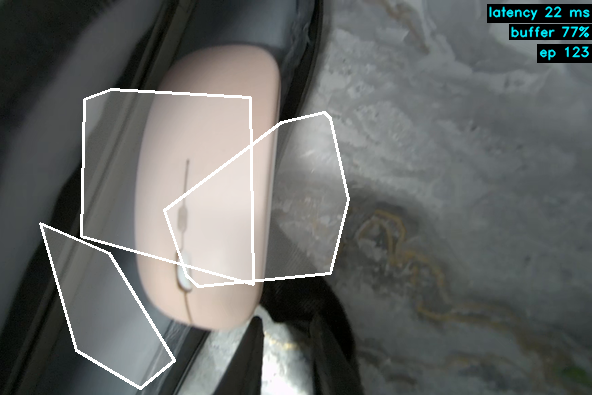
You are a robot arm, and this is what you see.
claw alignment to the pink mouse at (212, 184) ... Left by 27 millimeters and up by 59 millimeters.
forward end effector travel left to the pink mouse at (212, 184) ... 7 millimeters.
